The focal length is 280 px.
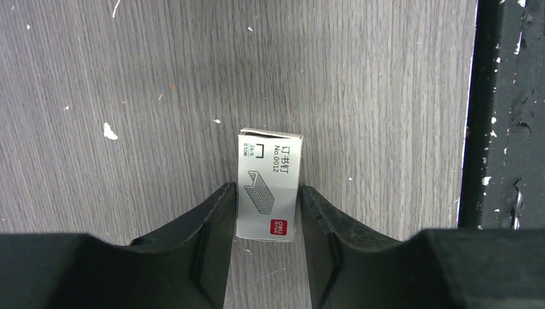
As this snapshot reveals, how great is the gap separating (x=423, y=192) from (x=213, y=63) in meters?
0.129

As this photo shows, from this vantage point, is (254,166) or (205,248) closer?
(205,248)

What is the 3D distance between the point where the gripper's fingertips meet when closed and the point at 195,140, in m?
0.047

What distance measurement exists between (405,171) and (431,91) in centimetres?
4.2

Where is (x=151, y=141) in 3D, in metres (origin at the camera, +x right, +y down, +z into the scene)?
(-0.067, -0.008, 0.154)

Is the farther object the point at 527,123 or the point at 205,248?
the point at 527,123

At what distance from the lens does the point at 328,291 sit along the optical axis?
74 mm

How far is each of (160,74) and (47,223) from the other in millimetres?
120

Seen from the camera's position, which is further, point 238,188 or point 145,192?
point 145,192

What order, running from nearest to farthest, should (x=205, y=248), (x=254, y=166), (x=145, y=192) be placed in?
(x=205, y=248) → (x=254, y=166) → (x=145, y=192)

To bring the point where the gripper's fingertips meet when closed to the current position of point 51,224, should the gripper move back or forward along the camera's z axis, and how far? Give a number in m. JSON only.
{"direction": "forward", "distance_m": 0.021}

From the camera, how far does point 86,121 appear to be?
0.155 meters

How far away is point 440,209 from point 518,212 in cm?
3.9

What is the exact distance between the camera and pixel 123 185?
6.33 inches

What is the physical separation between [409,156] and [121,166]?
0.521 ft

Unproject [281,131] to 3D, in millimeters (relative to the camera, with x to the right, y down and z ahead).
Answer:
(5, -13, 146)

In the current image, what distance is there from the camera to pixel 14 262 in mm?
32

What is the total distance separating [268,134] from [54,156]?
0.128 meters

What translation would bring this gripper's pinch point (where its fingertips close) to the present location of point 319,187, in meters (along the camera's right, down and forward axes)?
(0.028, -0.001, 0.002)

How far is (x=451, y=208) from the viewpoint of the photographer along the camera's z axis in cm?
14.7

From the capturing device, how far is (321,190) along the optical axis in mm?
151

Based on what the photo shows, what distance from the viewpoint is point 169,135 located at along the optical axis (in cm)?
15.2

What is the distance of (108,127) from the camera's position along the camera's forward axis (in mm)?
154

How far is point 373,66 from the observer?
136 millimetres

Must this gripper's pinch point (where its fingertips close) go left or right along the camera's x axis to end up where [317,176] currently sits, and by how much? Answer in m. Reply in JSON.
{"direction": "right", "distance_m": 0.027}

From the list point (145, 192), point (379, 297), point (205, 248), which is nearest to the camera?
point (379, 297)

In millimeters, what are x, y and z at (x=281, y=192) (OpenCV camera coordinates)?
(5, 17, 136)
